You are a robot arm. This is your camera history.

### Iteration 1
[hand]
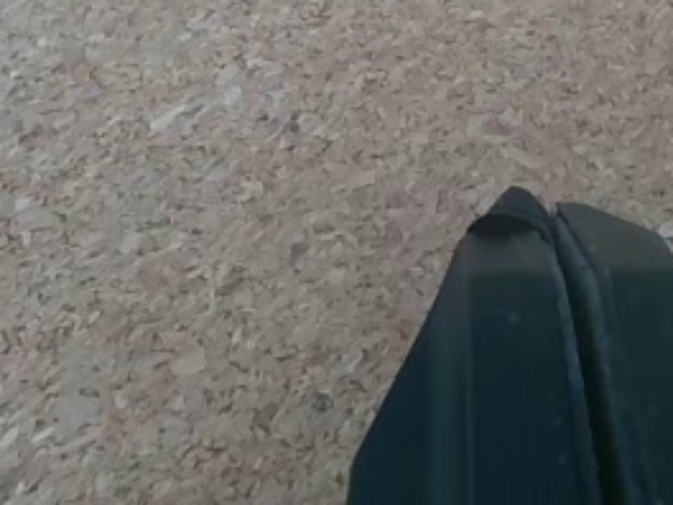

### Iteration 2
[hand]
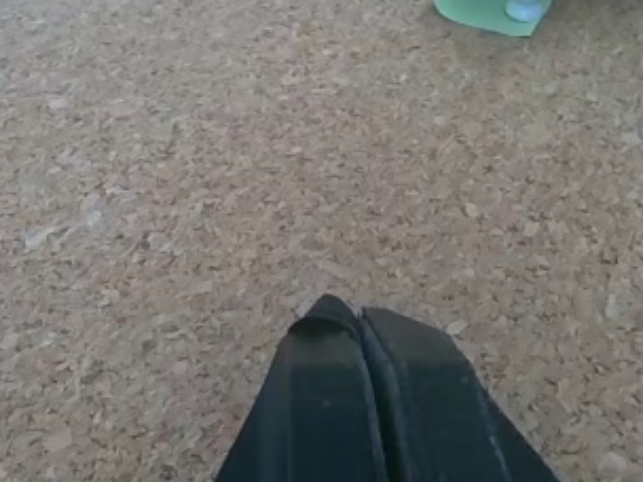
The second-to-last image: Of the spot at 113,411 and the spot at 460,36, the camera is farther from the spot at 460,36.
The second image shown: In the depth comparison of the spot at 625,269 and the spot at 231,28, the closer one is the spot at 625,269.
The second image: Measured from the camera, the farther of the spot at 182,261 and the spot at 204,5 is the spot at 204,5.
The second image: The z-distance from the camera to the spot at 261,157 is 14.1 cm.
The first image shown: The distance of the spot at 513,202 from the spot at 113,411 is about 4.7 cm.
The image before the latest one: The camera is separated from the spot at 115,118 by 13.3 cm.
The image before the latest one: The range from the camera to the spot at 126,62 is 14.0 cm.
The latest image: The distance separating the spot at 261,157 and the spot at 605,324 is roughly 6.1 cm.
